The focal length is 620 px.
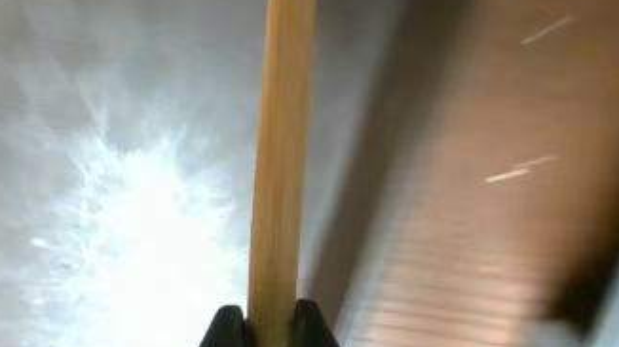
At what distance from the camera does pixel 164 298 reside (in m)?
0.172

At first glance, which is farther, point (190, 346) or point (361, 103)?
point (190, 346)

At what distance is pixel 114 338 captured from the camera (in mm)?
177

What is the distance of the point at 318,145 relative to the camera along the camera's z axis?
0.509 ft

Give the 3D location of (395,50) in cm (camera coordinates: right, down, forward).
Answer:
(2.0, -2.9, 14.6)

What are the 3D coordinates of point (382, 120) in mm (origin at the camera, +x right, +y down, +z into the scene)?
(17, -13, 153)

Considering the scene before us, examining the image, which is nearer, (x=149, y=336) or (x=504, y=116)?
(x=504, y=116)

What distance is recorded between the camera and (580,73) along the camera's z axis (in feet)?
0.486

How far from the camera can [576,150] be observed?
15.5 centimetres

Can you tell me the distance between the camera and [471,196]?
0.160 m

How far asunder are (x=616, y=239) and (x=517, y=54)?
5.6 cm

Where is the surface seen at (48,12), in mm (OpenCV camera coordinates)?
(-63, -39, 142)

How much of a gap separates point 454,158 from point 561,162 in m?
0.026

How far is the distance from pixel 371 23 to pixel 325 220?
0.171 feet

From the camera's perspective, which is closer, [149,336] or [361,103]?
[361,103]

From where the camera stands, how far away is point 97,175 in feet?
0.518

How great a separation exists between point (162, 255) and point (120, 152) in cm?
3.1

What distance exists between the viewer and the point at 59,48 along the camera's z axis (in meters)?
0.145

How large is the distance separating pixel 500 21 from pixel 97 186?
108mm

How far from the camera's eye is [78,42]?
0.475 ft

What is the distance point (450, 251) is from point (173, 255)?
0.241 feet
